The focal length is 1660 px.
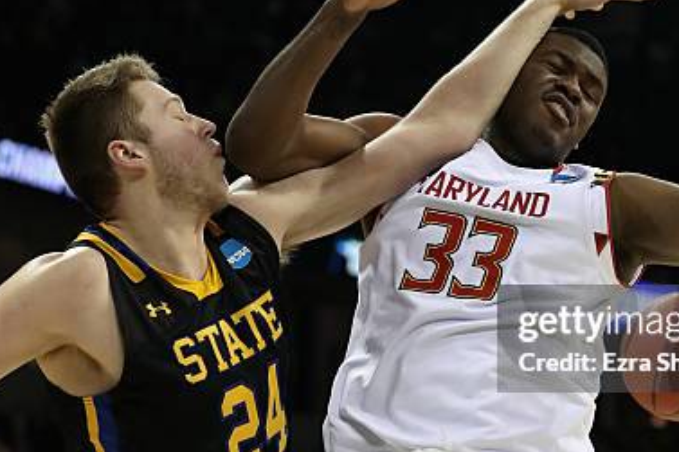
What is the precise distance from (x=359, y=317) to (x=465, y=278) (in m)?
0.33

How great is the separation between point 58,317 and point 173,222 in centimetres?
42

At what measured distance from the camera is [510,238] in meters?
4.07

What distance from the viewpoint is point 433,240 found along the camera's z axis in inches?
162

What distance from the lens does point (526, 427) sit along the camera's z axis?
390 cm

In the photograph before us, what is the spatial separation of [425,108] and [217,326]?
92cm

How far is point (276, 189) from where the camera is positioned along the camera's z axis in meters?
4.01

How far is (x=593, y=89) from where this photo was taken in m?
4.28

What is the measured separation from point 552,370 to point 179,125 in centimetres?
108

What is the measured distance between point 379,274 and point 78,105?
0.91m

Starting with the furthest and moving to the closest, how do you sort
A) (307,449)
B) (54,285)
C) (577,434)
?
1. (307,449)
2. (577,434)
3. (54,285)

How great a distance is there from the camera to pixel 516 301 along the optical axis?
13.3 feet

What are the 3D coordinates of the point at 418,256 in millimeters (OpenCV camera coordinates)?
(196, 76, 4102)

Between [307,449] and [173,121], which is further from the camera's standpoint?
[307,449]

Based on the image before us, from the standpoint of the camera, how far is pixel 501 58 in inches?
164

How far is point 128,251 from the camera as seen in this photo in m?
3.60

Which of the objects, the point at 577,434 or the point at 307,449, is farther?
the point at 307,449

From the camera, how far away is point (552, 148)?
4256 millimetres

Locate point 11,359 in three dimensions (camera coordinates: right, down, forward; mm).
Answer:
(-653, 266, 3335)

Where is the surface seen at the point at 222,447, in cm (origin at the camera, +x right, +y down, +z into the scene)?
(-24, 46, 348)

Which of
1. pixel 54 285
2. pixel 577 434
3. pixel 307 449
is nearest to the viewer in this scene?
pixel 54 285

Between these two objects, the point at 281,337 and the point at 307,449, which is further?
the point at 307,449

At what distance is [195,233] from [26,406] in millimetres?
13106
